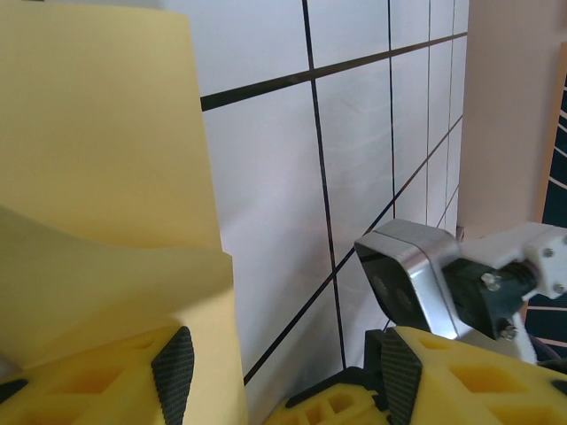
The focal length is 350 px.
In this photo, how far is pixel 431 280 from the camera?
121 millimetres

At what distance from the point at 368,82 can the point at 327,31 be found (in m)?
0.054

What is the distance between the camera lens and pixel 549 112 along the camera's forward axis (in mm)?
474

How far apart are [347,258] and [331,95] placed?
0.299 feet

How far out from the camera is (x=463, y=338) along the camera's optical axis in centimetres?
12.5

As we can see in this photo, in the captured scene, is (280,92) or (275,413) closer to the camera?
(280,92)

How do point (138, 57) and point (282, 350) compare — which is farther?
point (282, 350)

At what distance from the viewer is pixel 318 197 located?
16.4 cm

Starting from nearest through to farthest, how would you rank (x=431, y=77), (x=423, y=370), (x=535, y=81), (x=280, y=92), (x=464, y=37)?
(x=423, y=370) < (x=280, y=92) < (x=431, y=77) < (x=464, y=37) < (x=535, y=81)

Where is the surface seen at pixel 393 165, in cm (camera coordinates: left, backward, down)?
(-8.0, -25.1, -3.6)

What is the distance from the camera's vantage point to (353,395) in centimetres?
14.5

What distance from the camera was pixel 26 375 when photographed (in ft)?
0.213

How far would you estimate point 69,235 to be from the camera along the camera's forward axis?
0.236 ft

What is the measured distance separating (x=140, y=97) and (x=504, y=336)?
12.8 centimetres

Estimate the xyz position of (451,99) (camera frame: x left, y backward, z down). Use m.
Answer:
(-0.194, -0.397, -0.131)

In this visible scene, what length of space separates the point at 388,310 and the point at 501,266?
2.03 inches

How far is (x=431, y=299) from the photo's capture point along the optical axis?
12.1 centimetres

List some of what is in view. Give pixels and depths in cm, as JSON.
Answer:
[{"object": "paper", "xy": [97, 176], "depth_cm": 7.5}, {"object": "white grid table", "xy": [266, 204], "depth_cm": 13.1}]
